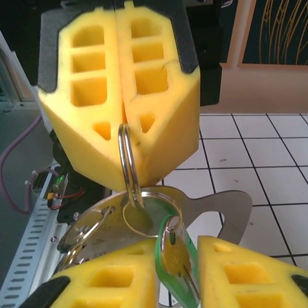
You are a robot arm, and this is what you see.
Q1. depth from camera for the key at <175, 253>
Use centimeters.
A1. 8.4 centimeters.

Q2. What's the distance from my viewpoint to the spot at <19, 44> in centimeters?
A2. 11.6 centimeters.

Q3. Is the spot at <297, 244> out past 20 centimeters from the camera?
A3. Yes.

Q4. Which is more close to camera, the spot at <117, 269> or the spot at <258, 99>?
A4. The spot at <117, 269>.

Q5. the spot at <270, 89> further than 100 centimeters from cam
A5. No.

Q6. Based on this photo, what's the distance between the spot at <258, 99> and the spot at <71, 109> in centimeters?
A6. 75.2 centimeters.

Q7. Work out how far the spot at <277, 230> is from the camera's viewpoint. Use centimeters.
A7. 42.1 centimeters.

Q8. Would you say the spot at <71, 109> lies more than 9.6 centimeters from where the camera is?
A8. No.

